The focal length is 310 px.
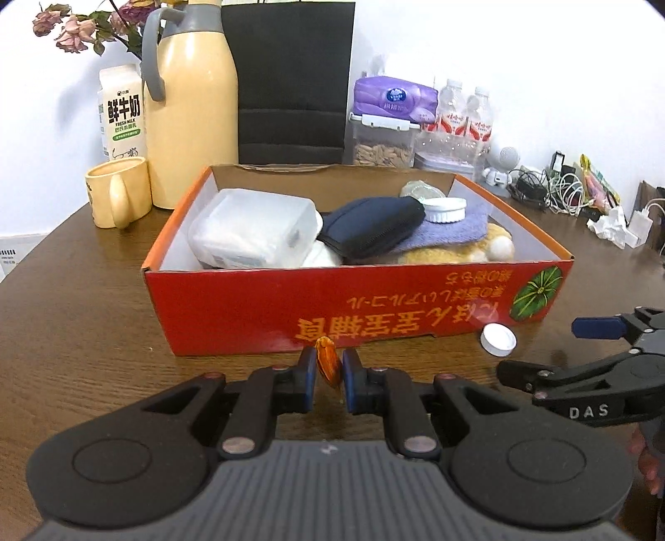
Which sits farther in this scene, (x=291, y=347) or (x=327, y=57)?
(x=327, y=57)

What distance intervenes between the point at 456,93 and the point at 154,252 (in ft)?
2.044

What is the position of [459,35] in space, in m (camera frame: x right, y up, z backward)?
(0.270, 0.505, -0.456)

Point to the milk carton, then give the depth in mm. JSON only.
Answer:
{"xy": [121, 121], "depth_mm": 374}

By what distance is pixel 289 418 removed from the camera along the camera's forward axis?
16.5 cm

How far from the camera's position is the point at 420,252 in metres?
0.220

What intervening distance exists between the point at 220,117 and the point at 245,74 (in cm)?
14.0

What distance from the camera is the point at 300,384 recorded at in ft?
0.317

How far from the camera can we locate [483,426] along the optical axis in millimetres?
61

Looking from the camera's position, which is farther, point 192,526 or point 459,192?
point 459,192

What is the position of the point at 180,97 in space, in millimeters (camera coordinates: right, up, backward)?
(-186, 224, -305)

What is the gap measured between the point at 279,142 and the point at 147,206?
0.788 ft

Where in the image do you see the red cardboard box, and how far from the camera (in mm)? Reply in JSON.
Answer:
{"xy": [374, 308], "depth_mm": 190}

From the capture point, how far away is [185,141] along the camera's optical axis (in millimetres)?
341

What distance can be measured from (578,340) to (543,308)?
56mm

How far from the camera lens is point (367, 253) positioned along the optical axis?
0.716 ft

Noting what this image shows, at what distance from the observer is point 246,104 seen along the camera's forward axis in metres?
0.449

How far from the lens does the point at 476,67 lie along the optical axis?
1.630 feet

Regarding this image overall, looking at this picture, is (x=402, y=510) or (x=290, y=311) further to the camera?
(x=290, y=311)
